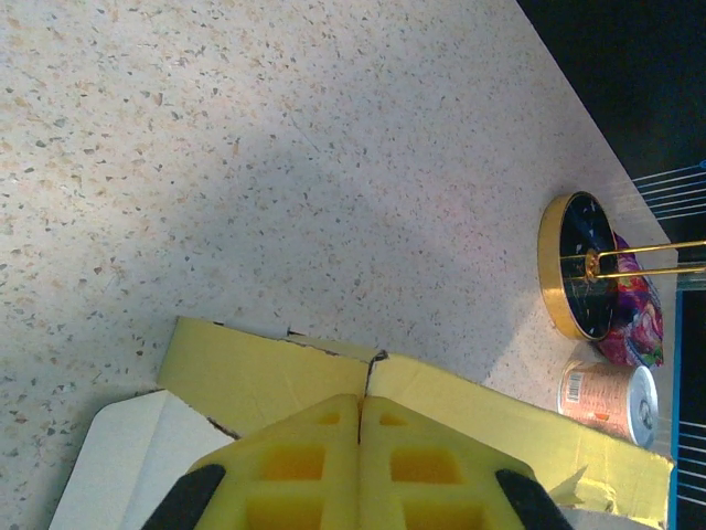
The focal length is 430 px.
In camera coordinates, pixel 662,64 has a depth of 447 mm.
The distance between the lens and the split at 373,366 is 98 mm.
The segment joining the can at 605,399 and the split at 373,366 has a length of 374 mm.
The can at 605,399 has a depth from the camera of 382 mm.
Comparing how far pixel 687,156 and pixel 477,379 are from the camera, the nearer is pixel 477,379.
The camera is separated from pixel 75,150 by 171 mm.
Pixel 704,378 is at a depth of 689 mm.
